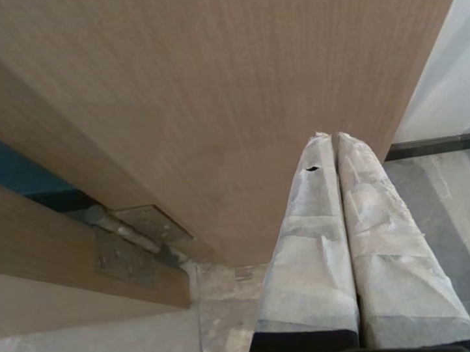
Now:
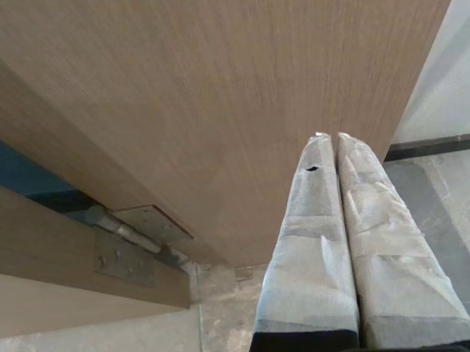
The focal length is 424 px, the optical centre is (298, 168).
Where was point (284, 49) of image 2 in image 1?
[286, 48]
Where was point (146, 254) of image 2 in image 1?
[145, 253]
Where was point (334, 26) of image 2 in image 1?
[336, 25]
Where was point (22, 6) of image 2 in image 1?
[21, 4]
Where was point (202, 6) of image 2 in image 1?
[203, 5]
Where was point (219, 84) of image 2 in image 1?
[220, 84]
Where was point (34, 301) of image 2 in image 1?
[34, 301]
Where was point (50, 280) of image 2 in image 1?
[49, 280]
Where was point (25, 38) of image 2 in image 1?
[24, 37]
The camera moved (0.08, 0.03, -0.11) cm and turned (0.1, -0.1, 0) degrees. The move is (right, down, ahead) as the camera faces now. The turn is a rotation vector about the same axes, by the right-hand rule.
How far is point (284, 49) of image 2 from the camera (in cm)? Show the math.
In image 1: (286, 48)
Lens distortion: small
With the camera's turn undone = (286, 48) rotated by (-0.1, 0.1, 0) degrees = (287, 49)
Disparity in x = 287 - 284 = 3 px, too small to triangulate
Depth ≈ 18.2 cm
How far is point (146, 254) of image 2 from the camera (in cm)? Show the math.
In image 1: (145, 253)
Lens distortion: small
With the camera's turn undone = (145, 253) rotated by (-0.1, 0.1, 0) degrees = (146, 254)
Disparity in x = 146 - 146 = 0 px, too small to triangulate
Depth ≈ 50.5 cm
